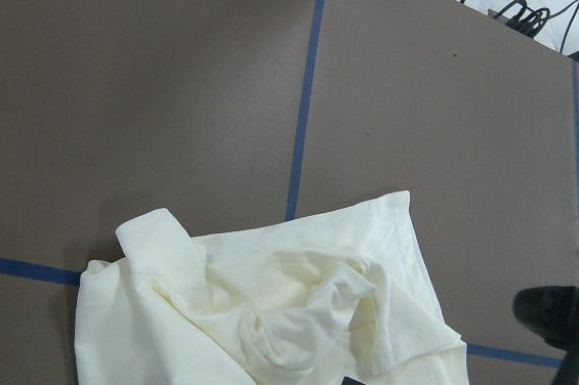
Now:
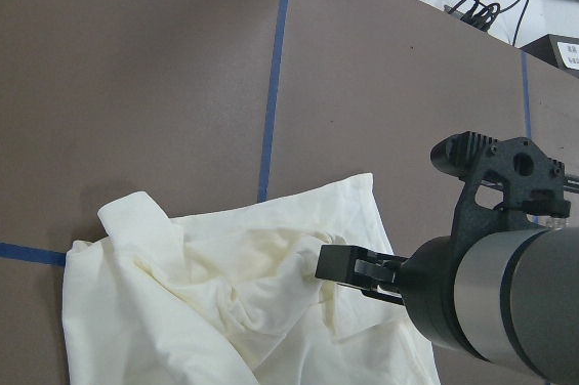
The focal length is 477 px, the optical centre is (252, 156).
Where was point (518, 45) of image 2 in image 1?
[565, 53]
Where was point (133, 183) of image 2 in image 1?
[154, 198]
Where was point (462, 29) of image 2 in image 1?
[509, 36]
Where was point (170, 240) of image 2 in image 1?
[191, 262]
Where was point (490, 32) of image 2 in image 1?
[537, 38]
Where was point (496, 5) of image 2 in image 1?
[545, 10]
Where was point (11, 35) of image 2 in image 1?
[31, 38]
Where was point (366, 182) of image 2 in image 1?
[402, 201]
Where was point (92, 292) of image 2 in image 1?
[107, 317]
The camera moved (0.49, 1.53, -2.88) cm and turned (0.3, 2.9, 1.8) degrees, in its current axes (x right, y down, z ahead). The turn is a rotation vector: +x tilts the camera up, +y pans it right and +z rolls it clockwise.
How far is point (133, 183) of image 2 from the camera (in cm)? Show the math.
Match in image 1: (154, 198)
Lens distortion: small
With the camera's turn undone = (154, 198) rotated by (-0.3, -2.9, -1.8) degrees = (130, 205)
Shift in y = 205 - 183 = 22 px
Pixels from centre = 205 - 156 = 49 px
Depth = (focal length * move down - pixels from centre * move ahead) / shift = (477 * 1.53 - 49 * (-2.88)) / 22 = (729.81 - (-141.12)) / 22 = 870.93 / 22 = 39.6 cm
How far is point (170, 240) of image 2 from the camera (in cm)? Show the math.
Match in image 1: (191, 262)
Lens distortion: small
With the camera's turn undone = (191, 262) rotated by (-0.3, -2.9, -1.8) degrees = (170, 268)
Shift in y = 268 - 240 = 28 px
Pixels from centre = 268 - 156 = 112 px
Depth = (focal length * move down - pixels from centre * move ahead) / shift = (477 * 1.53 - 112 * (-2.88)) / 28 = (729.81 - (-322.56)) / 28 = 1052.37 / 28 = 37.6 cm
